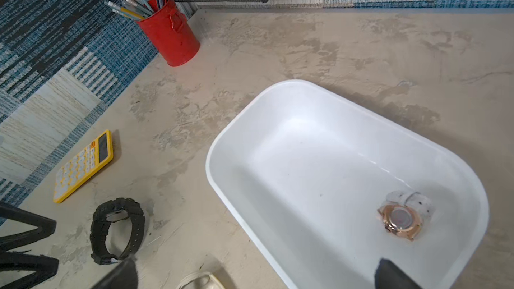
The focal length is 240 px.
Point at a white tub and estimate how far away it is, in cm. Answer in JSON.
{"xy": [307, 161], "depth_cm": 31.8}
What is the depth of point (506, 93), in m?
0.274
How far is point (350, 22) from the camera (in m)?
0.438
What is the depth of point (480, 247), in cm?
21.3
